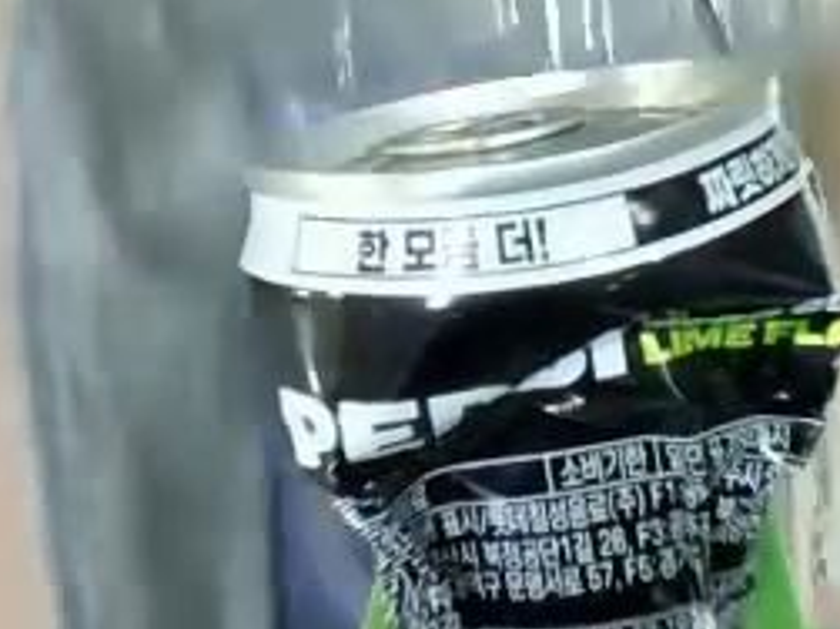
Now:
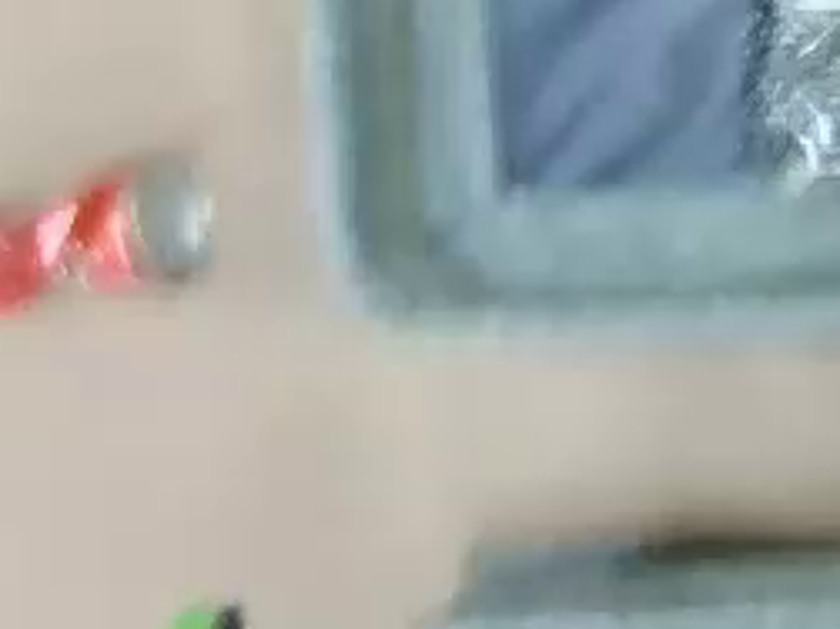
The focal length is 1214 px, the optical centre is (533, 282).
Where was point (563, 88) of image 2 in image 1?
out of view
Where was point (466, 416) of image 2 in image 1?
out of view
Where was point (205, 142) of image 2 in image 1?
out of view
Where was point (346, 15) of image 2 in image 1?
out of view
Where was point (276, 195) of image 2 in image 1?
out of view
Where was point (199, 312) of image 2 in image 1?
out of view
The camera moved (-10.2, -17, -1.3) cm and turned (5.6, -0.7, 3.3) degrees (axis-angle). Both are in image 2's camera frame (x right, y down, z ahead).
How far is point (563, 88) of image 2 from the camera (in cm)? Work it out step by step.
Same point in image 1: out of view, so can't triangulate
Estimated depth ≈ 41.8 cm
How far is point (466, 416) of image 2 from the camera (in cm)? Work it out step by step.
Same point in image 1: out of view, so can't triangulate
Estimated depth ≈ 44.8 cm
